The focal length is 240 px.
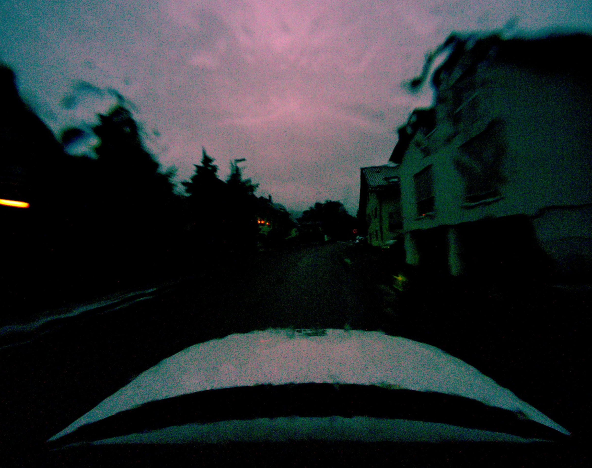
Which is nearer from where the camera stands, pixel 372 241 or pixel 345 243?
pixel 372 241

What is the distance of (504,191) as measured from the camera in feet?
22.3

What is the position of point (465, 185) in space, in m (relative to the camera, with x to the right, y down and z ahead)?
(6.30, -1.78, 8.58)

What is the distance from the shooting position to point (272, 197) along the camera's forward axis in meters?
45.2

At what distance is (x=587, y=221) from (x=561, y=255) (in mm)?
893

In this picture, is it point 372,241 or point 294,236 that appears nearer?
point 372,241

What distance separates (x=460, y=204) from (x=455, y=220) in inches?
25.6

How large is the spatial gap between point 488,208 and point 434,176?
11.1 feet

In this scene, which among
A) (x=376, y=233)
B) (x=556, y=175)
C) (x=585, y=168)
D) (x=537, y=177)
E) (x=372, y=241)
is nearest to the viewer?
(x=585, y=168)

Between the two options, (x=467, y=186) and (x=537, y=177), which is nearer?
(x=537, y=177)

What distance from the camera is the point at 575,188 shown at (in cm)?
503

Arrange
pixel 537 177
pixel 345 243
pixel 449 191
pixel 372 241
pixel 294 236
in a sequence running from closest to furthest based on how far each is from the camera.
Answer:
pixel 537 177 < pixel 449 191 < pixel 372 241 < pixel 345 243 < pixel 294 236

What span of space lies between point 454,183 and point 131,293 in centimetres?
1163

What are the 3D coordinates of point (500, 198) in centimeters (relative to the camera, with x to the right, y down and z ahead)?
(620, -105, 692)

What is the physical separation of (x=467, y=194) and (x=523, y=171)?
230cm

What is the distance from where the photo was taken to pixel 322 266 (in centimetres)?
1384

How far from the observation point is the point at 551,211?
5.59 m

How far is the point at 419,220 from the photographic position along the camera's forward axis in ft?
38.9

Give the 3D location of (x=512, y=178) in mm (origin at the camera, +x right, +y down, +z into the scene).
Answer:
(6229, -1553, 6584)

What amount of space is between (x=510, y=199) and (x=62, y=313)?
11.4 metres

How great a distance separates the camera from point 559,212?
5.42m

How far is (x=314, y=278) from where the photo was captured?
948 cm

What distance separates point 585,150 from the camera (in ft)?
16.5
